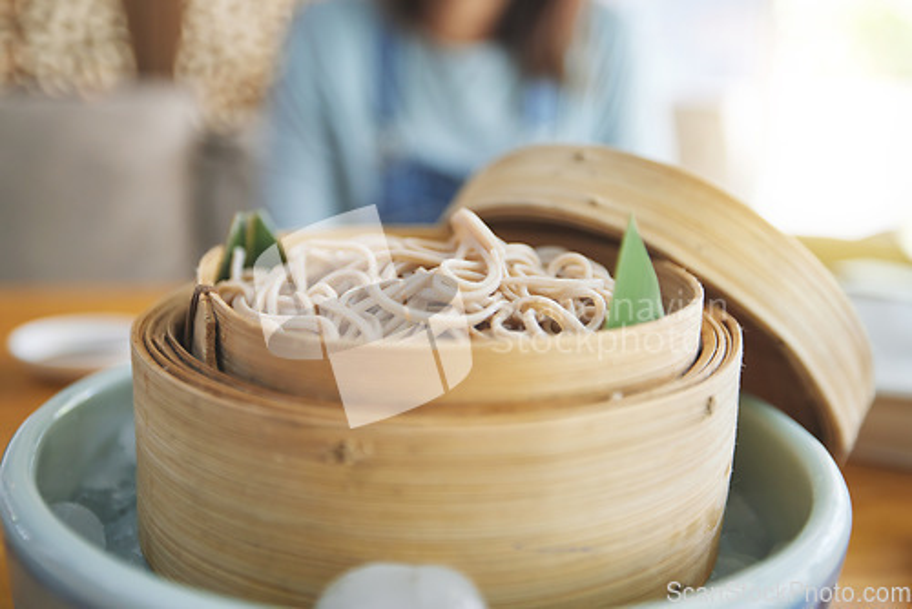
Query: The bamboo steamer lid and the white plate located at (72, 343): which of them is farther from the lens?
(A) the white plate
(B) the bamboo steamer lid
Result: A
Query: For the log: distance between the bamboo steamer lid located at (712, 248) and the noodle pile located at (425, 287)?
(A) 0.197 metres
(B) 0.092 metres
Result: B
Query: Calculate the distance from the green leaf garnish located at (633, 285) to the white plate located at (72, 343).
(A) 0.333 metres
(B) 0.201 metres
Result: A
